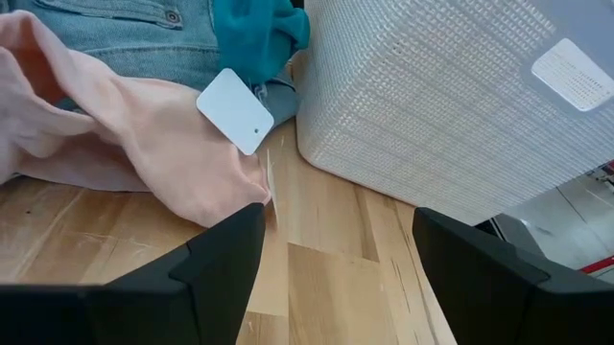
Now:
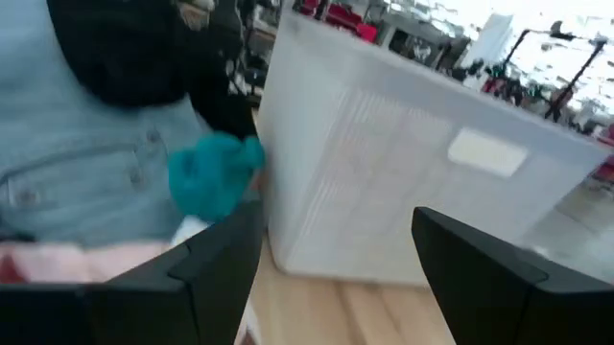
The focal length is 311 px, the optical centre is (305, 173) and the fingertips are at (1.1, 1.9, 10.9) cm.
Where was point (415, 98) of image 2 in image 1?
out of view
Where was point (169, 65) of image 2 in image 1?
out of view
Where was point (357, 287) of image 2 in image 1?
[374, 197]
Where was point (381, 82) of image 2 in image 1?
out of view
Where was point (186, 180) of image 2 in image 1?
[235, 19]
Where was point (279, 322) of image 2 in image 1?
[297, 208]
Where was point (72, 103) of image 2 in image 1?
out of view
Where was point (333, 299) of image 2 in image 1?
[350, 200]
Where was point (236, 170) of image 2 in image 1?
[281, 35]
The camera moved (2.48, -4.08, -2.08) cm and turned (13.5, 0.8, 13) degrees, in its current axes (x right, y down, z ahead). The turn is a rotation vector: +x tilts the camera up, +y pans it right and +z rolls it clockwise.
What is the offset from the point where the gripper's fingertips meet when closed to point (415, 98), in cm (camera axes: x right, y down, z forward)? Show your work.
Match in image 1: out of view, so can't triangulate
Depth by eye ≈ 22.3 cm
Right of the camera = (x − centre x) × depth / focal length = (415 − 305) × 22.3 / 311 = 7.9 cm
Down from the camera = (y − centre y) × depth / focal length = (98 − 173) × 22.3 / 311 = -5.4 cm
Offset = (right, down, depth) − fingertips = (7.9, -5.4, 22.3) − (1.1, 1.9, 10.9) = (6.8, -7.3, 11.4) cm
Is that point where the fingertips would close? no
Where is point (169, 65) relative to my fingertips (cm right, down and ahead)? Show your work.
Match in image 1: out of view, so can't triangulate
Depth by eye ≈ 28.4 cm
Right of the camera = (x − centre x) × depth / focal length = (169 − 305) × 28.4 / 311 = -12.4 cm
Down from the camera = (y − centre y) × depth / focal length = (65 − 173) × 28.4 / 311 = -9.9 cm
Offset = (right, down, depth) − fingertips = (-12.4, -9.9, 28.4) − (1.1, 1.9, 10.9) = (-13.5, -11.8, 17.5) cm
Is that point where the fingertips would close? no
